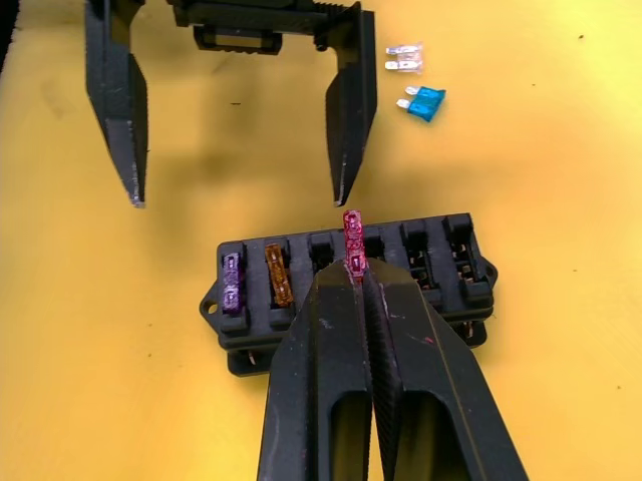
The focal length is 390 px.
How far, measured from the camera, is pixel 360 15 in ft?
0.483

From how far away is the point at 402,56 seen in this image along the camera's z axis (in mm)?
201

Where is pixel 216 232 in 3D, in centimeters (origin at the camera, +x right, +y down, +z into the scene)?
(-4.4, -0.2, 16.6)

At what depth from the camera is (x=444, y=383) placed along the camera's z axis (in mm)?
61

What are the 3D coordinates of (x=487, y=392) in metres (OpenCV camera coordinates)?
(0.027, 0.025, 0.062)

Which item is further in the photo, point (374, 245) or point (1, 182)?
point (1, 182)

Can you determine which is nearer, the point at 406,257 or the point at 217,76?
the point at 406,257

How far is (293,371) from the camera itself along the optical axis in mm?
64

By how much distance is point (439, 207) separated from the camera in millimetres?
169

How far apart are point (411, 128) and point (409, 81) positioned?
1.18 inches

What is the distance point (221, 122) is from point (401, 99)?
0.089 m

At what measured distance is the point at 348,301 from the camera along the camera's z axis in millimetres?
74

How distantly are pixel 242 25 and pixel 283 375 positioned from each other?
0.151 meters

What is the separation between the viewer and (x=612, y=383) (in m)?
0.139

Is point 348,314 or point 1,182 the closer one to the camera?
point 348,314

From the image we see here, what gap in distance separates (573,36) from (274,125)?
172 millimetres

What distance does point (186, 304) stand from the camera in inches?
6.07

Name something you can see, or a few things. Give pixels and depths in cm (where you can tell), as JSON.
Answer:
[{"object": "teal fuse", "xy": [426, 103], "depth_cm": 18.3}, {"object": "clear-grey fuse", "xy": [403, 59]}, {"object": "red fuse", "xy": [351, 233], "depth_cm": 11.2}]
